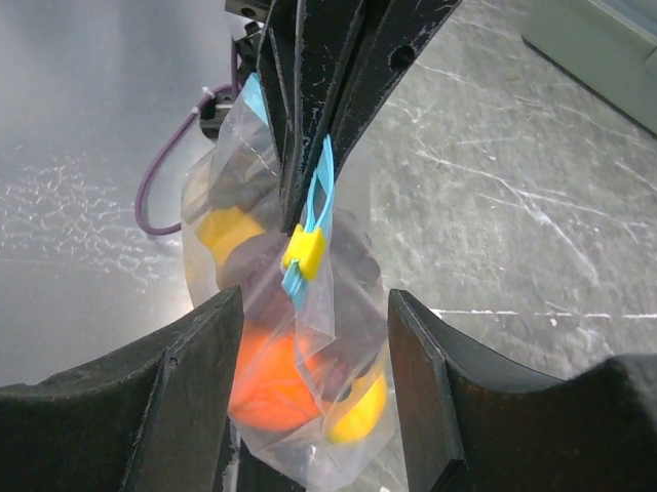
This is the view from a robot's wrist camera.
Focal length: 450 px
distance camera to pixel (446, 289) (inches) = 19
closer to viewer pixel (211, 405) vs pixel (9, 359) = pixel (211, 405)
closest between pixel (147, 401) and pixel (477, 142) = pixel (147, 401)
